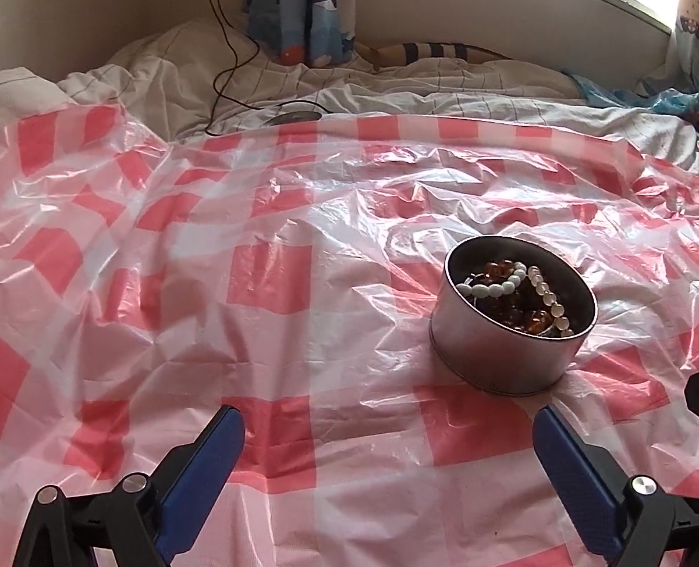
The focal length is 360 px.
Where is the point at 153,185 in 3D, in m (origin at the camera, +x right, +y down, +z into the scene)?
(-0.236, -0.120, 0.374)

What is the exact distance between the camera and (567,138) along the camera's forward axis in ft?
1.42

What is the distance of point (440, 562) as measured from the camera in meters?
0.12

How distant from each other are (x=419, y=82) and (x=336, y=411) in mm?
738

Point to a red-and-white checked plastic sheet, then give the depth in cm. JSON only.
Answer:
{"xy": [273, 279], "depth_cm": 23.1}

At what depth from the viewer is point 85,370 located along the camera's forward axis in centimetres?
18.9

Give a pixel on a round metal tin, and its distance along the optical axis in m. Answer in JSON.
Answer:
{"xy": [511, 357], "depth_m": 0.167}

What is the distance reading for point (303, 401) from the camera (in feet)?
0.60

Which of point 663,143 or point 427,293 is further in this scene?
point 663,143

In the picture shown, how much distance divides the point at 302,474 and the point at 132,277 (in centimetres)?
19.4

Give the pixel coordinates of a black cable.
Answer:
(226, 35)

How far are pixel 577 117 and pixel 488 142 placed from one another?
0.32 meters

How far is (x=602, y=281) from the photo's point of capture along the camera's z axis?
0.24m

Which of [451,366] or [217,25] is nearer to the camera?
[451,366]

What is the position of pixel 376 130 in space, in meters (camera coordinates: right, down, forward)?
(0.034, -0.216, 0.472)

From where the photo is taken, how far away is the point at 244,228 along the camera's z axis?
27.3cm

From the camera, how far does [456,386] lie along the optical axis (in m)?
0.18

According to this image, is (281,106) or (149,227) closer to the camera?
(149,227)

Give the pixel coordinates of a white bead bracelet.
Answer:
(496, 289)

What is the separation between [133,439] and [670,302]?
0.40 m

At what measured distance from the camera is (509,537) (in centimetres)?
12.1

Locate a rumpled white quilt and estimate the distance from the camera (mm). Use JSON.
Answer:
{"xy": [331, 87], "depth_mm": 675}
